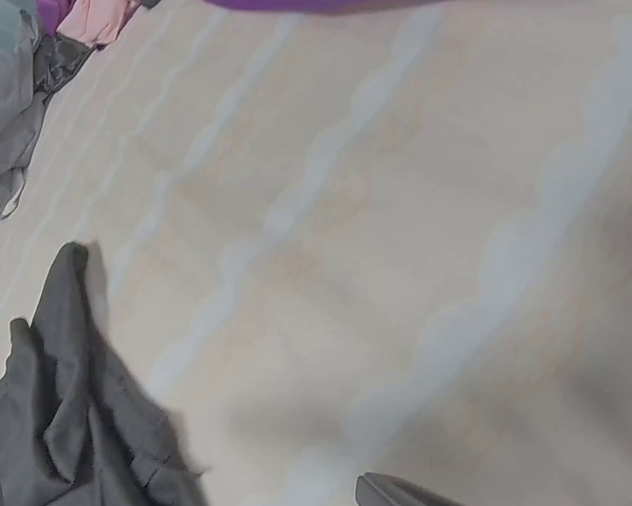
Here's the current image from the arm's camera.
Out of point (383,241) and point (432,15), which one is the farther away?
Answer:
Point (432,15).
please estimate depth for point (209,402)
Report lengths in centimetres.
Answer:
13.6 centimeters.
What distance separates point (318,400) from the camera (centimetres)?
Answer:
11.8 centimeters.
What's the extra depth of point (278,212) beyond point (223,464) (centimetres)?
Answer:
3.1 centimeters.
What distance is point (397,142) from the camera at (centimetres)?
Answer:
13.8 centimeters.
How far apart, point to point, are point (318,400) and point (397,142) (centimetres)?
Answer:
8.9 centimeters.
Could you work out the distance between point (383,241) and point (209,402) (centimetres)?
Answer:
8.5 centimeters.
